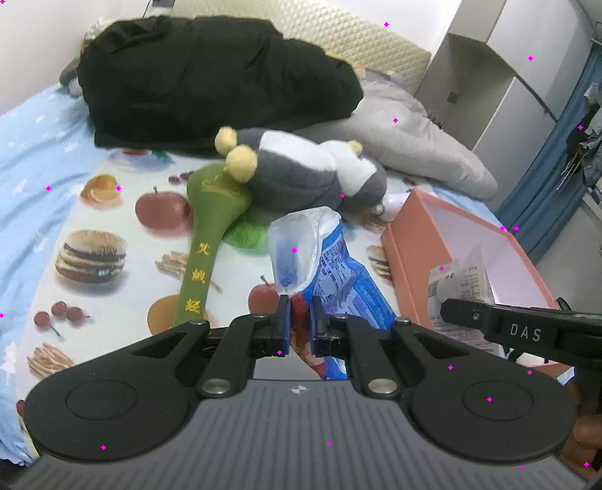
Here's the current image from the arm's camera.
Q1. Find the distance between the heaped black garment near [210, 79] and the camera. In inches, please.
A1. 18.2in

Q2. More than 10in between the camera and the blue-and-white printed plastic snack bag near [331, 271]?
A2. No

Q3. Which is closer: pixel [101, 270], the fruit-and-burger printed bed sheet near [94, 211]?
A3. Pixel [101, 270]

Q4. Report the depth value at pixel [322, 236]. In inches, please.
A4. 6.8in

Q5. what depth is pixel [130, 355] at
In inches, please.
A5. 2.6in

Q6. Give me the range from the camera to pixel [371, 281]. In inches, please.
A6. 9.0in

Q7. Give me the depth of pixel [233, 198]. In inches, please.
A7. 14.6in

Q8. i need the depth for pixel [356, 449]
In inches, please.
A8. 1.6in

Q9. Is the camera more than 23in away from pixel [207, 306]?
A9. No

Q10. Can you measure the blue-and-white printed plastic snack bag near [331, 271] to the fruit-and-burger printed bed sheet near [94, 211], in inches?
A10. 13.4in

